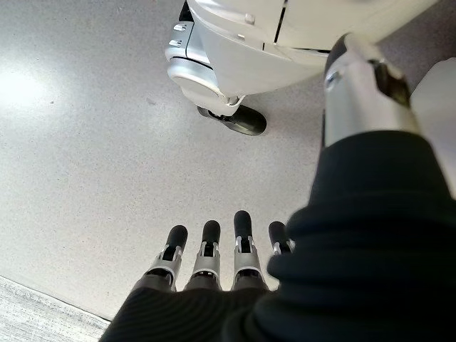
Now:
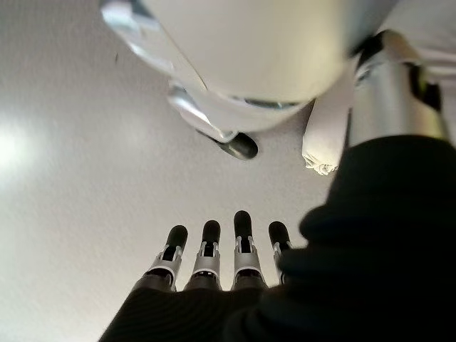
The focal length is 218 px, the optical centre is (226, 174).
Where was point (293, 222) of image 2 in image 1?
hidden
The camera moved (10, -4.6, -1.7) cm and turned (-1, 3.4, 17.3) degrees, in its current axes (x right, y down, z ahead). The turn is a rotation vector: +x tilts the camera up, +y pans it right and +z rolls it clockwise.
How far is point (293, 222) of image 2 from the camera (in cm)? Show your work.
In image 1: hidden, so can't triangulate
Depth by eye ~ 61.4 cm
